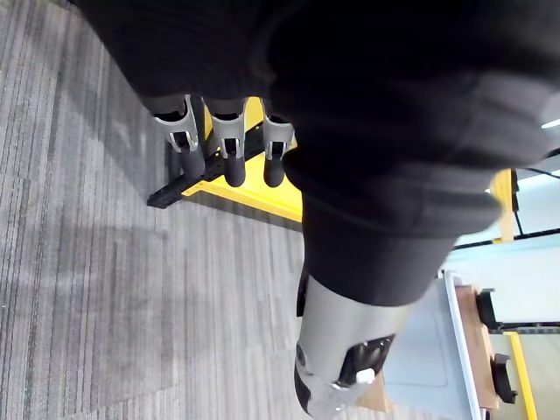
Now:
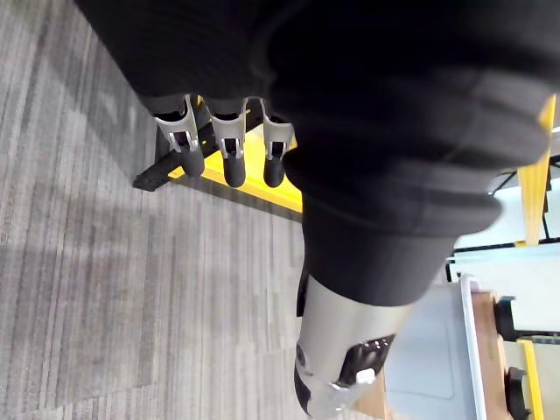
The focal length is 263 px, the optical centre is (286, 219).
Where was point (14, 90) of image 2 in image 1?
[40, 122]
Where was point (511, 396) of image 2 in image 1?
[497, 379]
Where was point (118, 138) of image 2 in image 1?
[132, 161]
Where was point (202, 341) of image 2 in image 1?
[215, 345]
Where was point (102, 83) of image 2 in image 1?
[115, 112]
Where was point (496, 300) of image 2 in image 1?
[478, 292]
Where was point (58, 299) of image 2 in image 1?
[88, 311]
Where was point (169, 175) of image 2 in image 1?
[182, 194]
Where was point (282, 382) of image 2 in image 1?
[288, 381]
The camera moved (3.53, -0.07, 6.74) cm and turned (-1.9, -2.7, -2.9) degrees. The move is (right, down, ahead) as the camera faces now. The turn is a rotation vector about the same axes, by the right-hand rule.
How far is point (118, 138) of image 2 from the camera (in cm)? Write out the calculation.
In image 1: (132, 161)
Lens distortion: small
Without the rotation = (132, 161) rotated by (1.9, 2.7, 2.9) degrees = (150, 146)
Shift in x = 150 - 118 = 32 px
Pixels from centre = 150 - 286 = -136 px
Depth = (focal length * move right - pixels from centre * move ahead) / shift = (263 * 3.53 - (-136) * 6.74) / 32 = (928.39 - (-916.64)) / 32 = 1845.03 / 32 = 57.7 cm
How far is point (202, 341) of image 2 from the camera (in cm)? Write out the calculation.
In image 1: (215, 345)
Lens distortion: small
Without the rotation = (215, 345) rotated by (1.9, 2.7, 2.9) degrees = (223, 330)
Shift in x = 223 - 202 = 21 px
Pixels from centre = 223 - 286 = -63 px
Depth = (focal length * move right - pixels from centre * move ahead) / shift = (263 * 3.53 - (-63) * 6.74) / 21 = (928.39 - (-424.62)) / 21 = 1353.01 / 21 = 64.4 cm
